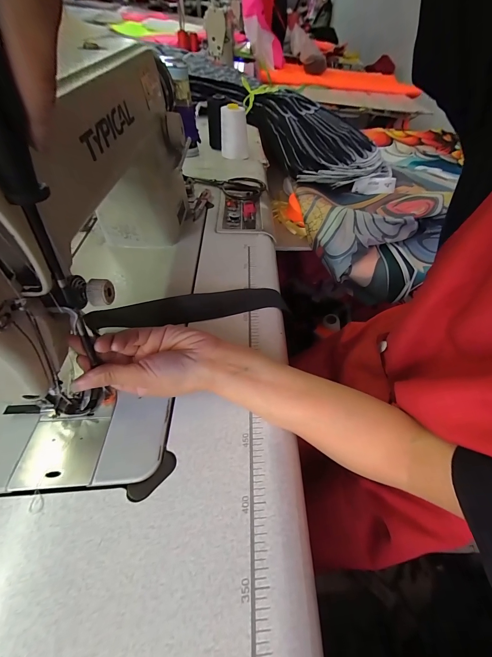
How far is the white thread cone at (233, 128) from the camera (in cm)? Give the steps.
Opposite edges: (233, 103), (234, 159)
Actual size ≈ 14.0 cm
Size in the image = sqrt((234 - 233)^2 + (159 - 103)^2) = 56 px
Focal length ≈ 280 px
Depth = focal length * actual size / size in the image = 280 * 14.0 / 56 = 70.0 cm
